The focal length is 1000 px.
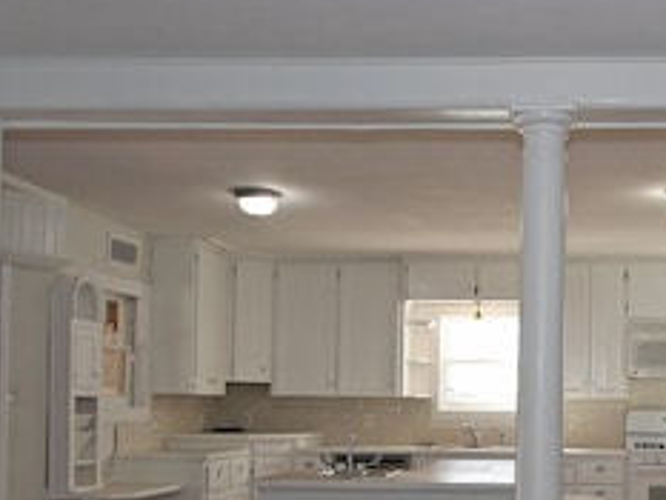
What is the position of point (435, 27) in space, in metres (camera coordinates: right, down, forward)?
(0.32, -0.65, 3.06)

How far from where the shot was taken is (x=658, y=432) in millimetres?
6555

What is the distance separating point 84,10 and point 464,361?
16.5 feet

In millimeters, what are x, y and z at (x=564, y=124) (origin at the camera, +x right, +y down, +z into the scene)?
(757, -413, 3259)

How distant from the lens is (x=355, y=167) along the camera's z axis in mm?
4823

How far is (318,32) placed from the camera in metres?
3.19

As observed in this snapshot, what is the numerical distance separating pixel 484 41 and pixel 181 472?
12.7ft

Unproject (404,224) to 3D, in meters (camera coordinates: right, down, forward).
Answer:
(0.45, -0.15, 6.19)

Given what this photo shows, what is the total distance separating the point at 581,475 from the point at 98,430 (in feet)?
10.1

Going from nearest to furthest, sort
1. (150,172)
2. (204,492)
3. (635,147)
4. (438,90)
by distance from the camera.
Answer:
(438,90), (635,147), (150,172), (204,492)

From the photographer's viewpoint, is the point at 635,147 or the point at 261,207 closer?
the point at 635,147

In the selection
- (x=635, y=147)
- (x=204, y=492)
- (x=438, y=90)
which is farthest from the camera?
(x=204, y=492)

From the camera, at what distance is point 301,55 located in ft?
11.2

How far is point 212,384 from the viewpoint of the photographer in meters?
7.13

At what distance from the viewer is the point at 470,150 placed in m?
4.35

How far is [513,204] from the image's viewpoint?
17.8ft

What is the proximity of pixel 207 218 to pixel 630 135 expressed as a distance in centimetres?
322

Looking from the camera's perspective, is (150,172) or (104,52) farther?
(150,172)

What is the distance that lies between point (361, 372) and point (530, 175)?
14.3 feet

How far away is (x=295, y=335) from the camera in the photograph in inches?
301

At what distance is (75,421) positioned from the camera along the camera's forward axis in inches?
229

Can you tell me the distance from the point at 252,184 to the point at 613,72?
98.3 inches
